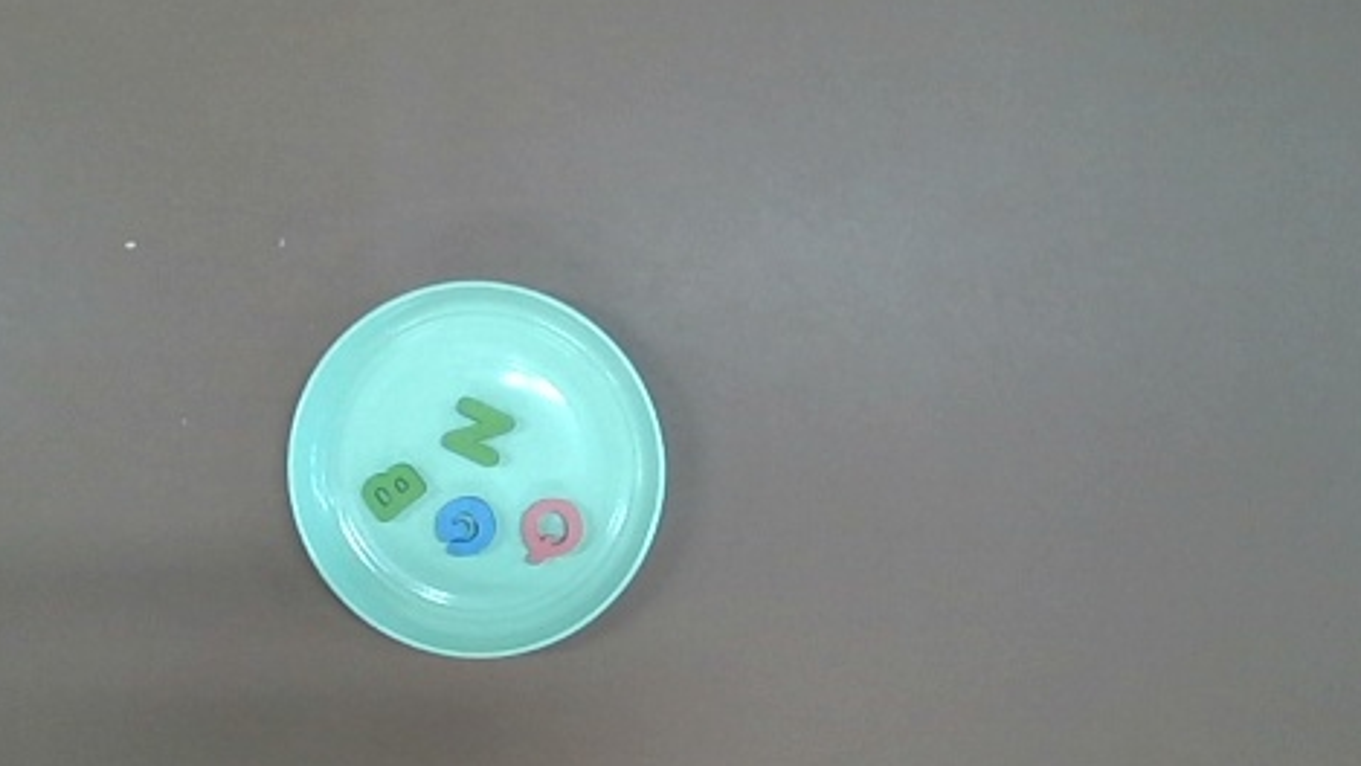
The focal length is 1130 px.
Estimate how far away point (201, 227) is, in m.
0.597
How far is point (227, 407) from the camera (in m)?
0.611
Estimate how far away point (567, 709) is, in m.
0.634
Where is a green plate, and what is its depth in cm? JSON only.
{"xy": [474, 436], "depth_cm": 60.9}
